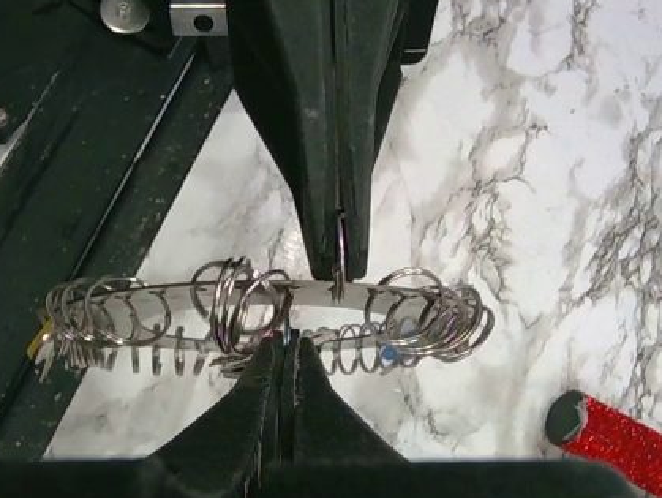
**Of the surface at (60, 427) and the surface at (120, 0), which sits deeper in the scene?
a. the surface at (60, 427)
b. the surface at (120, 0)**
b.

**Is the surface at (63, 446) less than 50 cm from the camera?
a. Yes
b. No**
a.

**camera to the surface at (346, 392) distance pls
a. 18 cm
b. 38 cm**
b.

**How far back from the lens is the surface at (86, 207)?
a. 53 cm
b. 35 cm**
b.

